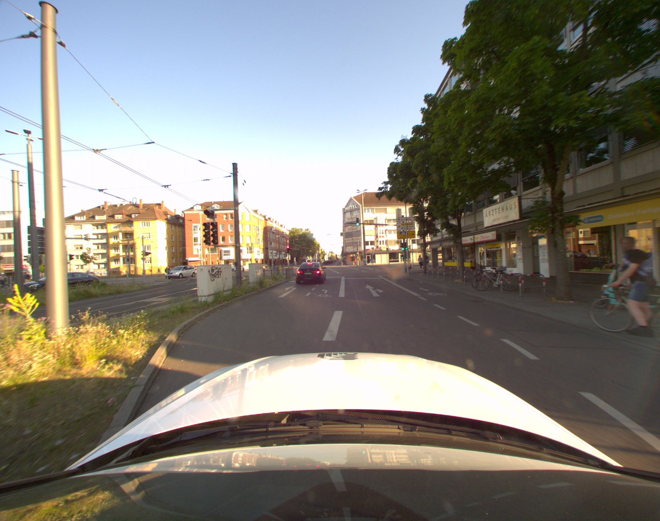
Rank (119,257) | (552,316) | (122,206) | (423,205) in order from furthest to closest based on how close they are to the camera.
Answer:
(122,206)
(119,257)
(423,205)
(552,316)

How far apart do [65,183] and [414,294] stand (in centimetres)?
1125

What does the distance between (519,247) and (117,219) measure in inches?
3583

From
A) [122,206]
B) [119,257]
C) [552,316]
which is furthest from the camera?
[122,206]

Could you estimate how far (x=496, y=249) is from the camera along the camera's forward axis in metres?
18.3

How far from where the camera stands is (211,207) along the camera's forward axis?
1211 centimetres

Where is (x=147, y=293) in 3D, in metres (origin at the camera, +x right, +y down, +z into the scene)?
(-10.70, 1.96, 14.12)

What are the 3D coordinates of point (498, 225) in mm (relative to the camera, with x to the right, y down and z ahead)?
(10012, -2032, 15038)

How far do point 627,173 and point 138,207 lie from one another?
9646 cm

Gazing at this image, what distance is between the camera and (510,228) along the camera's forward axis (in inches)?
588

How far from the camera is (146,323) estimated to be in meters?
5.53

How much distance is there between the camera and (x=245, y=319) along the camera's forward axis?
6921mm

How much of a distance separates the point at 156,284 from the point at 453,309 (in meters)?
22.3

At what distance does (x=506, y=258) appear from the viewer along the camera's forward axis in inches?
674

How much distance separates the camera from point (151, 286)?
19564 mm

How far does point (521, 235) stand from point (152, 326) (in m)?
18.9

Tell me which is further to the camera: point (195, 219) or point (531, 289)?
point (195, 219)

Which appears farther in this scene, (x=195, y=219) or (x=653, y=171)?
(x=195, y=219)

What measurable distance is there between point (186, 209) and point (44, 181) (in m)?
75.2

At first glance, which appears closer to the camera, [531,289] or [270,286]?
[531,289]

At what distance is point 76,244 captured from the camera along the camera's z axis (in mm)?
68735

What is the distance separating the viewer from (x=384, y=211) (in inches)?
2746

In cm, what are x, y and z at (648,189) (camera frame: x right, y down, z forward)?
(1158, -255, 911)
